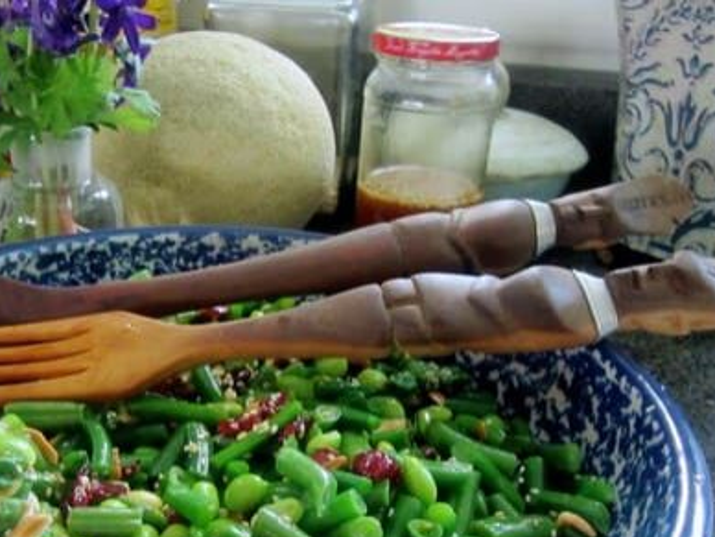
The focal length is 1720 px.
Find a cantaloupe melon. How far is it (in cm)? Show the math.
Pixel: (223, 137)
Opposite edges: (94, 144), (332, 133)
Size in pixels = sqrt((332 - 94)**2 + (144 - 133)**2) = 238 px
Real size ~ 11.3 cm
Distance = focal length * real size / size in pixels = 1720 * 11.3 / 238 = 81.7 cm
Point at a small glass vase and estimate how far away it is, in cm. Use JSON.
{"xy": [50, 192], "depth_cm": 77.4}
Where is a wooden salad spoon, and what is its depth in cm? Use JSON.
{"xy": [325, 327], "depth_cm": 63.5}
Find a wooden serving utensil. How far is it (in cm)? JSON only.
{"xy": [277, 274], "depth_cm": 66.8}
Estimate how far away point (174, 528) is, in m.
0.59
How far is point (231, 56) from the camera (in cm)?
81.6
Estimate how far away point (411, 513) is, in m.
0.60
